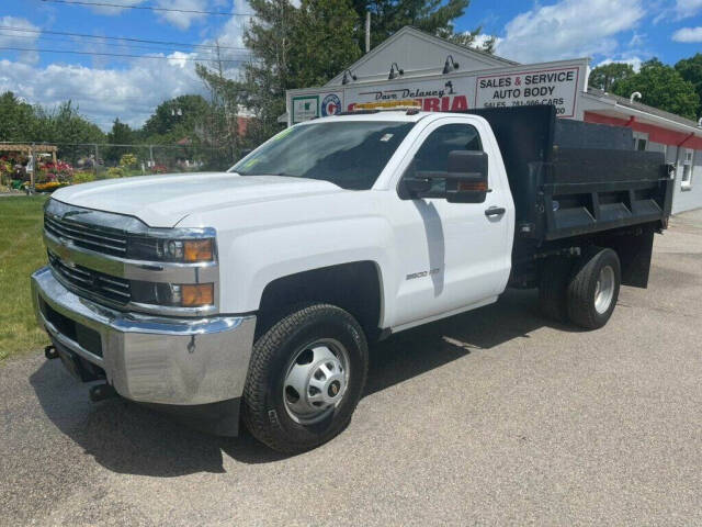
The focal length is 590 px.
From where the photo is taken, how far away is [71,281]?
3428mm

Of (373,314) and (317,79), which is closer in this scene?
(373,314)

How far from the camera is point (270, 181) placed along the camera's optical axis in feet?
12.6

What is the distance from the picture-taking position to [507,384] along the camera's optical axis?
460 cm

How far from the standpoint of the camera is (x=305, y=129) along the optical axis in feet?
16.5

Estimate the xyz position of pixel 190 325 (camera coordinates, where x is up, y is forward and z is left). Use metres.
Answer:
(-0.30, 2.84, 0.77)

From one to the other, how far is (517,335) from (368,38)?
19914 millimetres

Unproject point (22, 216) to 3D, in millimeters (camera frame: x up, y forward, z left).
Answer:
(1051, 13273, 7406)

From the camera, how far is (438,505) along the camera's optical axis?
3.02 m

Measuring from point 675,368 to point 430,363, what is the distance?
6.95 ft

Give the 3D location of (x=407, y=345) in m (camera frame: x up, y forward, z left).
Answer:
(-0.77, 5.54, -0.53)

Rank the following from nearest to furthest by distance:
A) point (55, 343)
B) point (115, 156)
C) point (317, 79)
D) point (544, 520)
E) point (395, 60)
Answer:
point (544, 520), point (55, 343), point (395, 60), point (317, 79), point (115, 156)

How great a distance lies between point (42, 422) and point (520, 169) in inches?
160

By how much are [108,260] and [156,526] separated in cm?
131

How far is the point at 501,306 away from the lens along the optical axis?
23.2 ft

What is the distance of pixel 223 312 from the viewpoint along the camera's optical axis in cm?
290

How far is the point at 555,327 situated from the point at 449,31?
28264mm

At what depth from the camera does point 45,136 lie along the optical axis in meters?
36.2

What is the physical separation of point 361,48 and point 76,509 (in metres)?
27.1

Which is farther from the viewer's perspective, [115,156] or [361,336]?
[115,156]

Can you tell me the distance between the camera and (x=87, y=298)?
325cm

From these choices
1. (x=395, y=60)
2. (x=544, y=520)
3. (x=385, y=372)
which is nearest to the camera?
(x=544, y=520)

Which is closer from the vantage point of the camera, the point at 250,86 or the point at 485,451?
the point at 485,451
